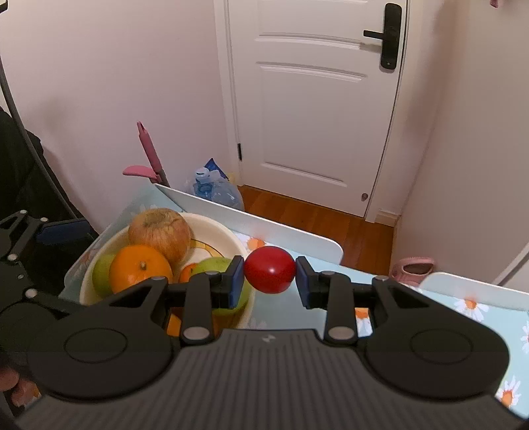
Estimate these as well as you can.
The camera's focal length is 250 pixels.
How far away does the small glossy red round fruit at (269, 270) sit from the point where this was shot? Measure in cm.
The camera is 12.9 centimetres from the small glossy red round fruit at (269, 270).

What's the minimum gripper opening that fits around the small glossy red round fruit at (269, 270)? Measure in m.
Just about 0.029 metres.

